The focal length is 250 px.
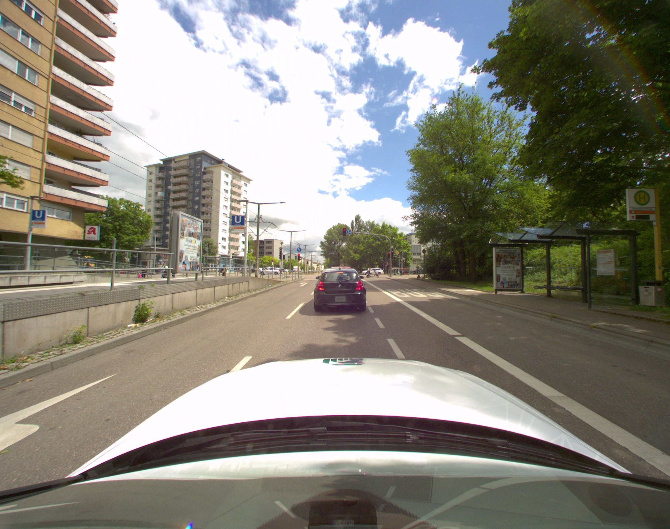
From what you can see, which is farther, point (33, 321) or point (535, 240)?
point (535, 240)

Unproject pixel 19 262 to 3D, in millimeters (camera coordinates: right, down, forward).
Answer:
(-28239, -96, 22124)

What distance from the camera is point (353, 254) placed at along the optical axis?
222 feet

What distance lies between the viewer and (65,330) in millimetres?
4436

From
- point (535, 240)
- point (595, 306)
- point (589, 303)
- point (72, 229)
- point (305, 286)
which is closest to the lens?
point (595, 306)

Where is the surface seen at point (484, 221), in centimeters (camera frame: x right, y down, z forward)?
(926, -263, 1598)

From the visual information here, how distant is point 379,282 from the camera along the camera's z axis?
72.0 feet

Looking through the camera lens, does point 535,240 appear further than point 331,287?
Yes

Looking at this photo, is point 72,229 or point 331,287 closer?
point 331,287

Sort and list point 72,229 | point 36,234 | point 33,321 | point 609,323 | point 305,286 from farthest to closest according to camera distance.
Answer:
point 72,229 → point 36,234 → point 305,286 → point 609,323 → point 33,321

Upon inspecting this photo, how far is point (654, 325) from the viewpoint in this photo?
18.0 feet

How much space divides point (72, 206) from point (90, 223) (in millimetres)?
7266

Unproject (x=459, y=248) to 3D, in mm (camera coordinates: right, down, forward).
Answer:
(9295, -1095, 19520)

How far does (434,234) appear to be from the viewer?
18.9 meters

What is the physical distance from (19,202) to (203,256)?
25845mm

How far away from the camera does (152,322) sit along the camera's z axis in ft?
19.8

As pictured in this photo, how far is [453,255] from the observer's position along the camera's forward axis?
23944mm

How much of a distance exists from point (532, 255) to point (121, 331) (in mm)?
23894

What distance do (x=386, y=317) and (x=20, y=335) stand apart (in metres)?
7.07

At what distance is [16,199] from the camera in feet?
68.3

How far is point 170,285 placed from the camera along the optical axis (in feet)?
23.6

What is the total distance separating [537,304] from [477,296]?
252 centimetres

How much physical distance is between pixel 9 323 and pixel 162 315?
321 centimetres
